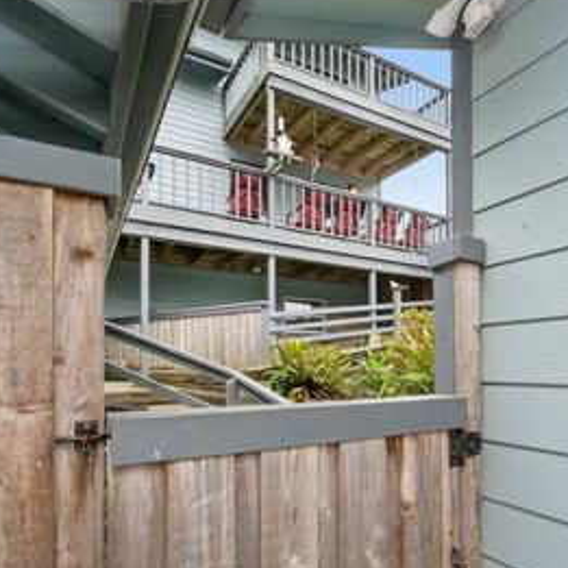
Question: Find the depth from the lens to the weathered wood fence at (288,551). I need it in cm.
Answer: about 137.0 cm

